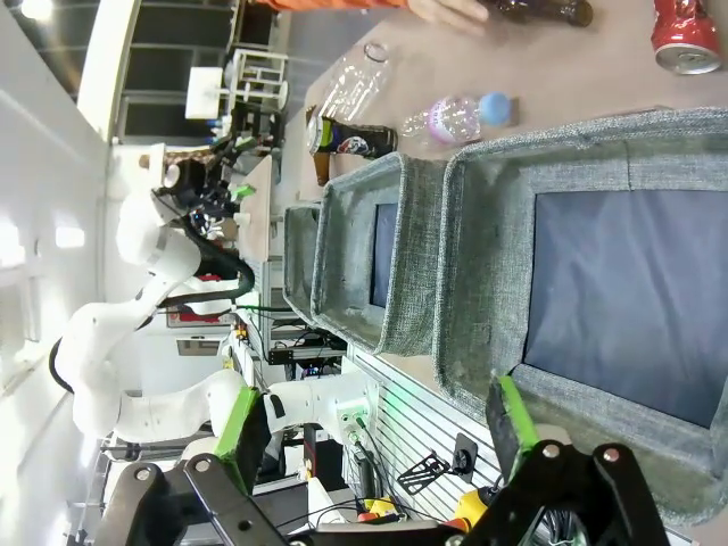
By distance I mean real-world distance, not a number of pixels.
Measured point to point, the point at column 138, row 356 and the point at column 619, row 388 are 601.7 centimeters apart.
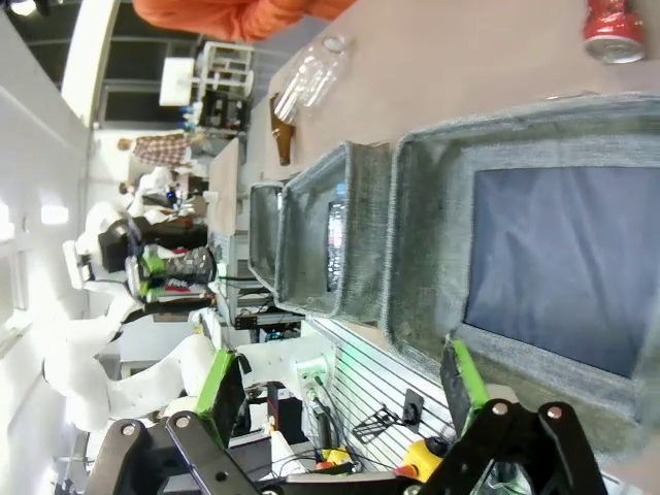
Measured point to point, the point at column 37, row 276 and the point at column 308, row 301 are 383.3 centimeters apart.
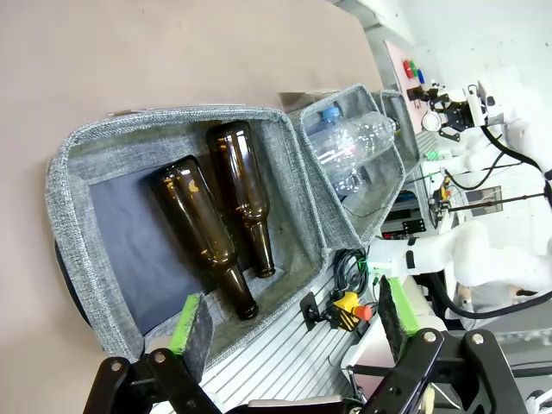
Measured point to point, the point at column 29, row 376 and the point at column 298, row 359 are 59.6 centimeters apart.
